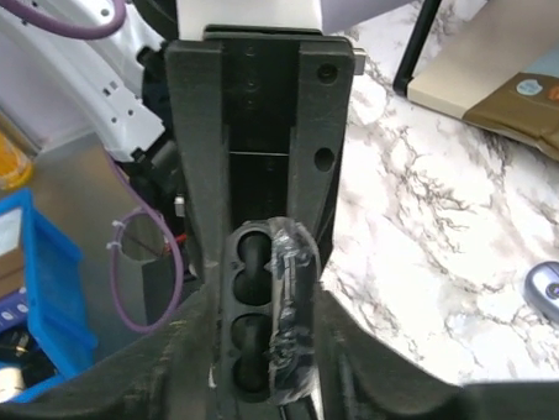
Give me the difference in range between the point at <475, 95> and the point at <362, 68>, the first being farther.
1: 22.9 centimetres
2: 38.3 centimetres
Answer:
2
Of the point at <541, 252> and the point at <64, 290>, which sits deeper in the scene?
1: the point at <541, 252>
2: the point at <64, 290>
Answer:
2
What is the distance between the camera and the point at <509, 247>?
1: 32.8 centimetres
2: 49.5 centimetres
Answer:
2
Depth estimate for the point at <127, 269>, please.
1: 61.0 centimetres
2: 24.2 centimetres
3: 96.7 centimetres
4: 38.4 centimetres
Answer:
1
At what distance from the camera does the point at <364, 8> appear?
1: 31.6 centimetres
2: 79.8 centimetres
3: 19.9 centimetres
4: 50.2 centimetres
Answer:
2
